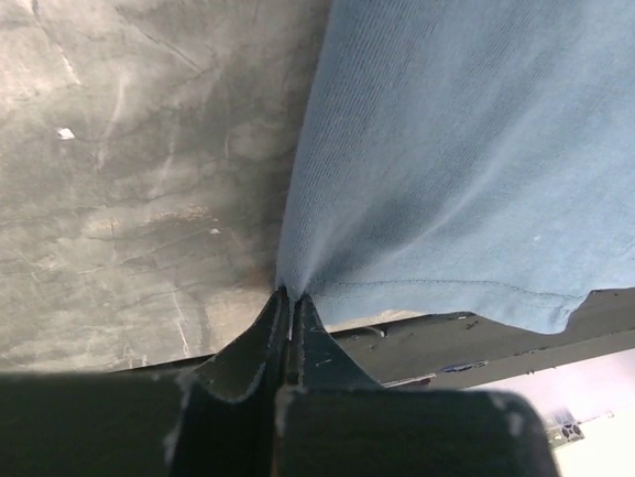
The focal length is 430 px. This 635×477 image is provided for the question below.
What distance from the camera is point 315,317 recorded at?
117 millimetres

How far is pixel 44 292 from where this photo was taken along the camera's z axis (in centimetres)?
12.3

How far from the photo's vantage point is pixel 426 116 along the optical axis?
0.10 meters

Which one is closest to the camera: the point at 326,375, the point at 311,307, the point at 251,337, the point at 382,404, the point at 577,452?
the point at 382,404

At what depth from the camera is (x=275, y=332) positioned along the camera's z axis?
104 millimetres

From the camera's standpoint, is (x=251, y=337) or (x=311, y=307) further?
(x=311, y=307)

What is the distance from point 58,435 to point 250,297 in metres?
0.12

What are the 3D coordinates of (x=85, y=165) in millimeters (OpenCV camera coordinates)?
(-50, -16, 93)

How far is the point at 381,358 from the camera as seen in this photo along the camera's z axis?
0.22 meters

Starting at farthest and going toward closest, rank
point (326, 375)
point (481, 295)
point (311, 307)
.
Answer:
point (481, 295)
point (311, 307)
point (326, 375)

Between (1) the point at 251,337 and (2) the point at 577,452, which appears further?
(2) the point at 577,452

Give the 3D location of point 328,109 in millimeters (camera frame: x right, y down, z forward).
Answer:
(2, -28, 94)

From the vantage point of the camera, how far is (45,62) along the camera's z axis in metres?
0.07

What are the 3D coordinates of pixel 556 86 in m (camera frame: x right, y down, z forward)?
(0.058, -0.037, 0.105)

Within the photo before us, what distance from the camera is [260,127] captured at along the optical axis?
0.10 metres

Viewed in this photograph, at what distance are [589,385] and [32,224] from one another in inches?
19.63

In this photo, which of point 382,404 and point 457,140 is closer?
point 382,404

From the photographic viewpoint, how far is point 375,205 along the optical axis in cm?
12.4

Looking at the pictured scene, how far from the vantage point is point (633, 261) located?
0.612 feet

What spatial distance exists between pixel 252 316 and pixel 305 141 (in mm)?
85

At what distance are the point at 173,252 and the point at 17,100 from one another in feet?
0.18

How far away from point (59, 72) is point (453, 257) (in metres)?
0.13

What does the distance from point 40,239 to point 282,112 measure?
0.07 meters
